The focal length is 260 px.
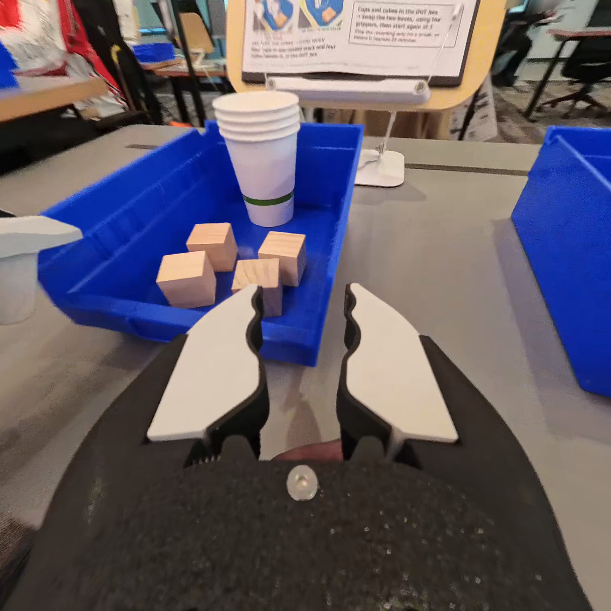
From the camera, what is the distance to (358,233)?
340 mm

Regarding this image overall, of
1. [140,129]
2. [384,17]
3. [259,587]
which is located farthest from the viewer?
[140,129]

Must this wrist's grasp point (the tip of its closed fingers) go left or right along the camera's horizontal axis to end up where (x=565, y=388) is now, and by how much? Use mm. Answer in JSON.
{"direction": "right", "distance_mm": 196}

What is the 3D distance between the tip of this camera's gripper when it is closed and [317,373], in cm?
9.0

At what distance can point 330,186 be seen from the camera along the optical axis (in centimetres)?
36.1

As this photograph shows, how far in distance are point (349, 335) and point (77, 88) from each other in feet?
3.05

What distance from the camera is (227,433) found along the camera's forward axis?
65mm

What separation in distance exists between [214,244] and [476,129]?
2440 millimetres

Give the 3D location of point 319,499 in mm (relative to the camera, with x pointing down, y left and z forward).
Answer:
(36, -3, 47)

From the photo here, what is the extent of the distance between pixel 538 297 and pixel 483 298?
0.180 feet

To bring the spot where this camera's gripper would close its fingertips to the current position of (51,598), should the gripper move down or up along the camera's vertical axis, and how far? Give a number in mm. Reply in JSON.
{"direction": "down", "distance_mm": 52}

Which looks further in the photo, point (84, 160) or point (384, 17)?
point (84, 160)

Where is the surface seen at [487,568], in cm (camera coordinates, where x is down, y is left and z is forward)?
(4.1, -2.8, 4.0)

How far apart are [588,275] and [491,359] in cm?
10.1

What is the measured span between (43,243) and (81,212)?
67mm

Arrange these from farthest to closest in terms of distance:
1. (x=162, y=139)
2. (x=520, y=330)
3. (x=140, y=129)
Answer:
(x=140, y=129)
(x=162, y=139)
(x=520, y=330)

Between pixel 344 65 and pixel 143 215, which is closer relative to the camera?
pixel 143 215

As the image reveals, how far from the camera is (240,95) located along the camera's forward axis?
0.934 feet

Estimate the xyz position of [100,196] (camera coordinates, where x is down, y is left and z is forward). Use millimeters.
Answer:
(-93, 175, 219)

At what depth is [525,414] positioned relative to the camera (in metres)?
0.18

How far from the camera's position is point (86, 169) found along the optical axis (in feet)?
1.67

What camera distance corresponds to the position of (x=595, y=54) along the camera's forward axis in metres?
2.86

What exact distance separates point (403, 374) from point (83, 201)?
266 mm

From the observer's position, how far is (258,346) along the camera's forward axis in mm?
106

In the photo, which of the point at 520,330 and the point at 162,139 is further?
the point at 162,139

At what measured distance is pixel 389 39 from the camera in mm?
313

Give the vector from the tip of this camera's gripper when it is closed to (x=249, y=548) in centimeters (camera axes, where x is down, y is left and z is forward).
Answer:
(4.9, 0.8, -10.2)
